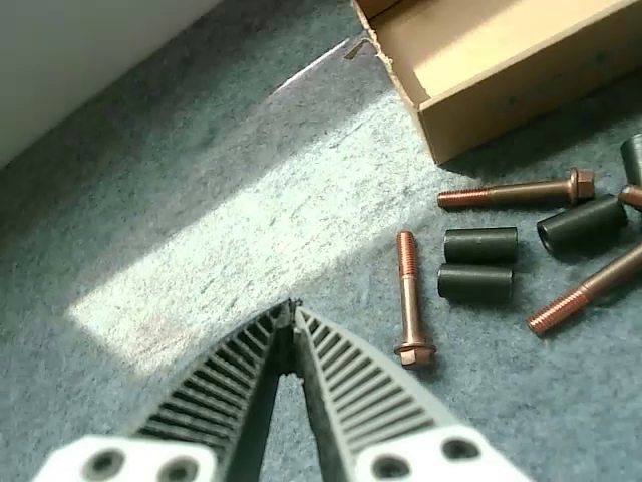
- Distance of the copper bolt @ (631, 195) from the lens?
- 20.0 centimeters
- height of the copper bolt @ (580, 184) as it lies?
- 1.8 centimeters
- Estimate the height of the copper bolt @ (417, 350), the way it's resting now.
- 1.7 centimeters
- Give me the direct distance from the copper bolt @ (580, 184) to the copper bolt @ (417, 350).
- 11.1 centimeters
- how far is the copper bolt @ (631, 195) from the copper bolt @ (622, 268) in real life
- 3.3 centimeters
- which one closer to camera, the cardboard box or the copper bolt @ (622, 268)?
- the copper bolt
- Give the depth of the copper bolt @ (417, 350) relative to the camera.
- 21.8 centimeters
